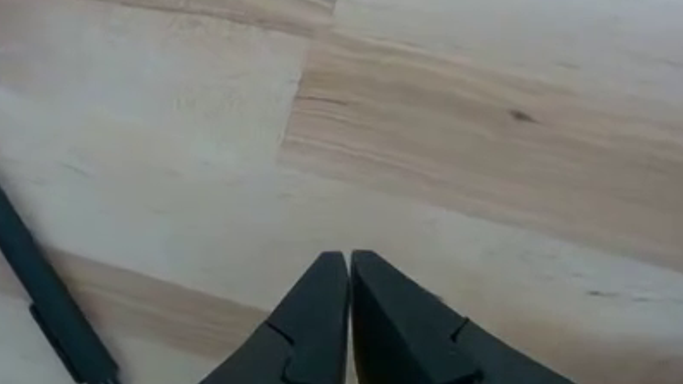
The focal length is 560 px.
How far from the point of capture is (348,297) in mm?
88

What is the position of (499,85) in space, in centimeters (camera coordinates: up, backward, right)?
(3.3, -17.3, 4.8)

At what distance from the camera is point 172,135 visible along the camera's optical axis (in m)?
0.175

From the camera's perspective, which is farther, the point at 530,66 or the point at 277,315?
the point at 530,66

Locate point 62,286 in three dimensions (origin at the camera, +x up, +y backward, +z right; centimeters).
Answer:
(-2.9, -16.8, -8.7)

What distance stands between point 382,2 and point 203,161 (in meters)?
0.075

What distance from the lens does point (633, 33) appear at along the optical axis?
0.173 m

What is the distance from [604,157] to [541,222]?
0.027 meters

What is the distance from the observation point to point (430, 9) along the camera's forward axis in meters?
0.175

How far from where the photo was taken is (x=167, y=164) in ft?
0.574

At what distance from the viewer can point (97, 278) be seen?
17.3 cm

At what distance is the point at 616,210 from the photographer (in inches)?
6.71

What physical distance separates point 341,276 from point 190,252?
0.094 meters

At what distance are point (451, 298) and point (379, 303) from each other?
0.301 ft

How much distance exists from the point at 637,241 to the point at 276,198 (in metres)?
0.108

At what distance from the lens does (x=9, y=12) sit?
17.9 centimetres

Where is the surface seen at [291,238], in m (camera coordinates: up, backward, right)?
(-0.014, -0.173, -0.016)

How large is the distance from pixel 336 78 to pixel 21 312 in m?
0.126

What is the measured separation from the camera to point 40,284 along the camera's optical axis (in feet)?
0.545

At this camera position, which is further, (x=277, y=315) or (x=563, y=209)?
(x=563, y=209)
